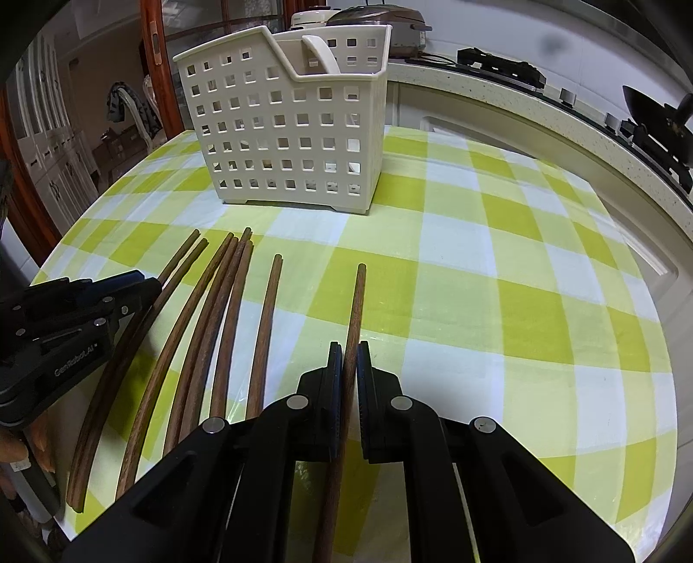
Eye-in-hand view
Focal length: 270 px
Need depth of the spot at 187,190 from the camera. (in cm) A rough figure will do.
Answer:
25 cm.
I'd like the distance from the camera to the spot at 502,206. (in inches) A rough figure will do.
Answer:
9 in.
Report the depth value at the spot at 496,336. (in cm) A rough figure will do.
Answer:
14 cm.
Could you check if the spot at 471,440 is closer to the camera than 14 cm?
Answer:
Yes.
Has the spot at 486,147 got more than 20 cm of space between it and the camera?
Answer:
Yes.
